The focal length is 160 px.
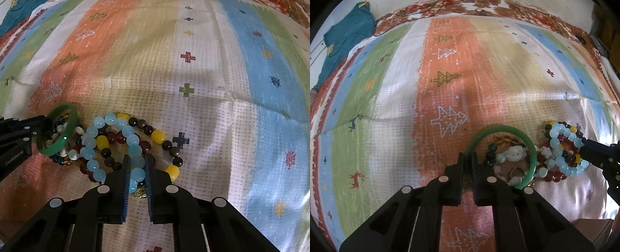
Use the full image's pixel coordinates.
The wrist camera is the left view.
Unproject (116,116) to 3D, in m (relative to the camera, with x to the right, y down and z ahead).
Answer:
(-0.042, -0.011, 0.163)

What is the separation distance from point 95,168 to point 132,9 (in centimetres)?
31.2

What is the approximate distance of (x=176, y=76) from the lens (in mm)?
175

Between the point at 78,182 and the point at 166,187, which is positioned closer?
the point at 166,187

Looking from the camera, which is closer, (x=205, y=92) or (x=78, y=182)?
(x=78, y=182)

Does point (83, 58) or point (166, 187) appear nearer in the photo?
point (166, 187)

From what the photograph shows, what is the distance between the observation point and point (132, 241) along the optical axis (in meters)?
0.114

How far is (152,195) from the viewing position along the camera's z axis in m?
0.075

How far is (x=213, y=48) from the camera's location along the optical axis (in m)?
0.194

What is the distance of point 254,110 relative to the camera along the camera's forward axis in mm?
151

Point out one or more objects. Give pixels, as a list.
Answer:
- yellow-and-dark bead bracelet (158,137)
- bangle (65,135)
- light blue bracelet (89,143)

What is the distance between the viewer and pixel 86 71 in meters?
0.193

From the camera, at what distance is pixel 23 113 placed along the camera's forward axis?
176 millimetres

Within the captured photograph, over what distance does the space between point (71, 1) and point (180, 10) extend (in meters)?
0.389

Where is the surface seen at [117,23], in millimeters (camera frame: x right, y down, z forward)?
(-65, -191, 237)

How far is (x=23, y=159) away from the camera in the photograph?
0.095m

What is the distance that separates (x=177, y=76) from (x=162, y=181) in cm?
12.8

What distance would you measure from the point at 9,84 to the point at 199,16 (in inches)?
15.81
